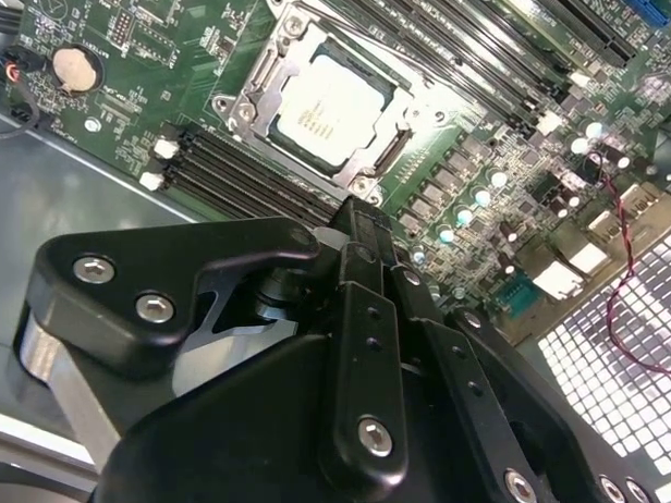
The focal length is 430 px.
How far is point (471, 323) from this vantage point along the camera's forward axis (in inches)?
4.71

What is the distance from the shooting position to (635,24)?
7.68 inches

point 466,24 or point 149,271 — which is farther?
point 466,24

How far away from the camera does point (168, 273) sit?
0.080 metres

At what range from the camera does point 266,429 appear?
6.6cm

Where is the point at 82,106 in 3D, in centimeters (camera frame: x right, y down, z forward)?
(-13.2, -7.6, 22.0)

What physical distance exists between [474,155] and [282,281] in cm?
15.3

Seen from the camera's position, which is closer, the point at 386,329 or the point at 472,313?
the point at 386,329

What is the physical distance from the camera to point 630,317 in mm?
207

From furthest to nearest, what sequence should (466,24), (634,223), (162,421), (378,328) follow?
(634,223) > (466,24) > (378,328) > (162,421)

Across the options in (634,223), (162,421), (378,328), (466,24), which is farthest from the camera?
(634,223)

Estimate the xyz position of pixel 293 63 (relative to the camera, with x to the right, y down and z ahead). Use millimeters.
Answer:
(-20, -88, 200)

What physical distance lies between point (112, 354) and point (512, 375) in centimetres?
8.7

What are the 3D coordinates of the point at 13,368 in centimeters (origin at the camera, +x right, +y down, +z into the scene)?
(-5.9, 2.2, 7.9)

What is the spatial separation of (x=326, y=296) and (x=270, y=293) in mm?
16

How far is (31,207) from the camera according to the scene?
0.187m

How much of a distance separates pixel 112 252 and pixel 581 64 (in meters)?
0.220

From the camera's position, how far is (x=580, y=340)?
22.4 cm

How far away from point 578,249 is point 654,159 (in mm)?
62

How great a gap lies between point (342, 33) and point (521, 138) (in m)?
0.106

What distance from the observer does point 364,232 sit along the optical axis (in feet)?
0.475

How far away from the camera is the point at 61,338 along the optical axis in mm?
70

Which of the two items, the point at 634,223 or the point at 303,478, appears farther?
the point at 634,223
